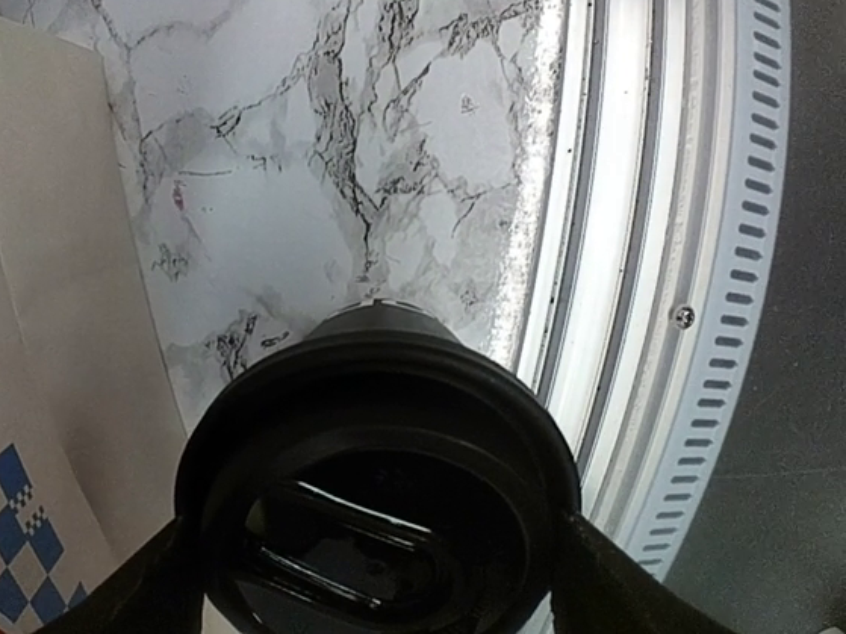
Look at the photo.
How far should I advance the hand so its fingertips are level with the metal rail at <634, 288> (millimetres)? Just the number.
118

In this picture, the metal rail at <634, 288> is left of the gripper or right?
right

